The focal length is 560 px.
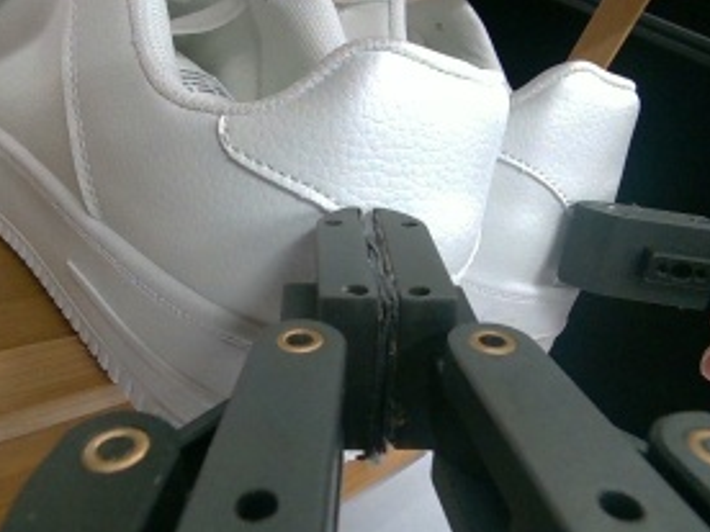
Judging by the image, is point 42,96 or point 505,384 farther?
point 42,96

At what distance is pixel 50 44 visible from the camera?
0.153 meters

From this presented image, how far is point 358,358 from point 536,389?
2.7 centimetres

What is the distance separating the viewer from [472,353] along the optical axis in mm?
73

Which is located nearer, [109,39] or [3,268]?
[109,39]

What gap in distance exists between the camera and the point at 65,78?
0.476ft

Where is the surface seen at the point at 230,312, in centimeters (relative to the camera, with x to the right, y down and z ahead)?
(-2.8, 1.0, 12.5)

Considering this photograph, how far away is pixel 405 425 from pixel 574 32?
122.8 cm

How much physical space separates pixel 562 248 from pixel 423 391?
116 mm

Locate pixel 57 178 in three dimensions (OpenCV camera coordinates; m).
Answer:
(-0.083, -0.024, 0.151)

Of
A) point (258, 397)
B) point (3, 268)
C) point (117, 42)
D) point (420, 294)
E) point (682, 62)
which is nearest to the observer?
point (258, 397)

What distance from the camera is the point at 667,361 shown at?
955 millimetres

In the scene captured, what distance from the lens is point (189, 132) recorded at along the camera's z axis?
0.128 m

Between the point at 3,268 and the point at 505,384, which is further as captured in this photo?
the point at 3,268

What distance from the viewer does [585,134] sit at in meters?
0.175

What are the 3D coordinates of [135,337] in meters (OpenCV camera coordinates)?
(-0.056, 0.018, 0.139)

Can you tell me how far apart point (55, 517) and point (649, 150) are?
3.938ft

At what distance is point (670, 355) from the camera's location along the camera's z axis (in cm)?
95.1

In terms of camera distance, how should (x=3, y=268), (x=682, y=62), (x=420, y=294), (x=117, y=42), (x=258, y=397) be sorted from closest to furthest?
(x=258, y=397)
(x=420, y=294)
(x=117, y=42)
(x=3, y=268)
(x=682, y=62)

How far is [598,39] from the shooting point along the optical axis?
30.5 centimetres

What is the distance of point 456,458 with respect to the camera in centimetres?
7.5

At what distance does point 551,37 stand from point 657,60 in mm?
209

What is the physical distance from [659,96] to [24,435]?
1.184 metres
